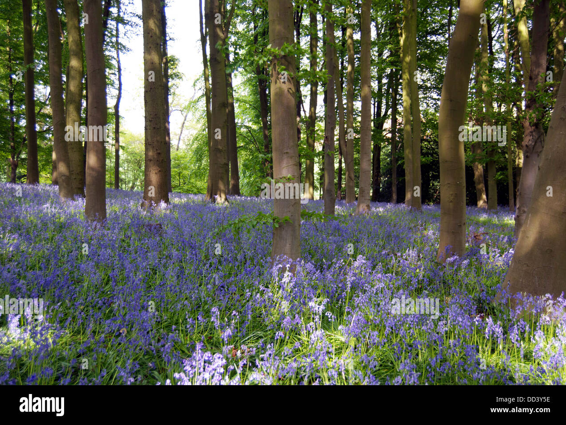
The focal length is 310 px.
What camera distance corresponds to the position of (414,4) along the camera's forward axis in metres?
13.1

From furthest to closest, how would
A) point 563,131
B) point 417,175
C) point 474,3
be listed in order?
1. point 417,175
2. point 474,3
3. point 563,131

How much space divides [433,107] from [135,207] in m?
22.6

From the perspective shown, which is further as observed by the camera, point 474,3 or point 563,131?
point 474,3

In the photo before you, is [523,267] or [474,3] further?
[474,3]

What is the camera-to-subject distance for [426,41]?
21.0 m

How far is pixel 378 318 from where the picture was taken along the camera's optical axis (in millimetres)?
3043

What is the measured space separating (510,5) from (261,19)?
13.1 meters

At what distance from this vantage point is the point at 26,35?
42.9 ft

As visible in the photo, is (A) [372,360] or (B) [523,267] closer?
(A) [372,360]

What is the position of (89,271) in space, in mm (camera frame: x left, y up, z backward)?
(2141, -647, -3472)

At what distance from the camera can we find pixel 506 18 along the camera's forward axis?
6846 millimetres

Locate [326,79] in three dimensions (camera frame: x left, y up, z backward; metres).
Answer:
(-0.63, 1.91, -4.50)

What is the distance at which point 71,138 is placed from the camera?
8126 millimetres

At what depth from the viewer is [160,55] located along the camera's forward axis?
783 cm

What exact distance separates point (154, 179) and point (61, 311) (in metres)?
5.34

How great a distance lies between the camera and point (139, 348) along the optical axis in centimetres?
254

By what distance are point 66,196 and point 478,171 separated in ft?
57.8

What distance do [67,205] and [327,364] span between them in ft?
24.1

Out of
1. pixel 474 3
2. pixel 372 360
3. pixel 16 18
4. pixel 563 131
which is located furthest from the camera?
pixel 16 18

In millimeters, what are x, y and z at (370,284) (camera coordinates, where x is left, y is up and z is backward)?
(-1090, -891, -3876)

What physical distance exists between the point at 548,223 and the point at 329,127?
653cm
